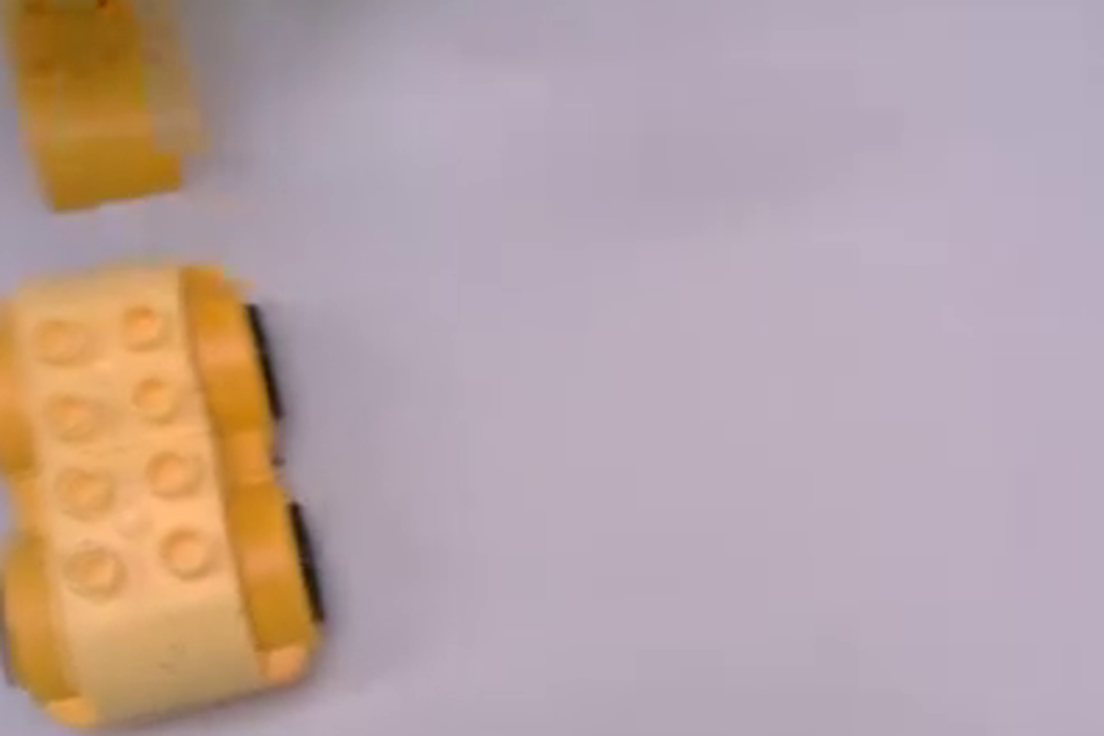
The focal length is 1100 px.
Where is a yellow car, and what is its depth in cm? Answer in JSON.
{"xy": [154, 578], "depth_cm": 20.2}
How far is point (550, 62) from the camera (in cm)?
30.1
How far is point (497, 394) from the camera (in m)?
0.267
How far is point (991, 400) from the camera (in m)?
0.290
